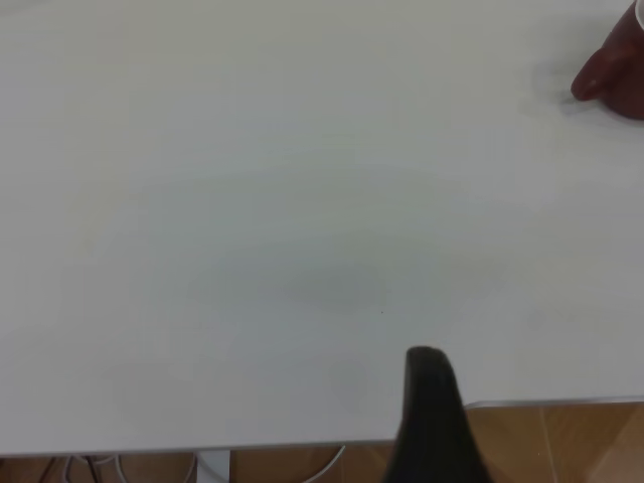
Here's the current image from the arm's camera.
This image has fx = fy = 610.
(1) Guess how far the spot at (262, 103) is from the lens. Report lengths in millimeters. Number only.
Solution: 571
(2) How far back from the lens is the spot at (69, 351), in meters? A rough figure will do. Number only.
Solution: 0.47
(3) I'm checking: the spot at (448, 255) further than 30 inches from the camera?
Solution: nope
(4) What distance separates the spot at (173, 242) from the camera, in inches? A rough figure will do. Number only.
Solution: 20
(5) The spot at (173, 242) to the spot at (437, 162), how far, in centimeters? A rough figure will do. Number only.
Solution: 23
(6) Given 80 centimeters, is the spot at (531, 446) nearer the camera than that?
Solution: nope
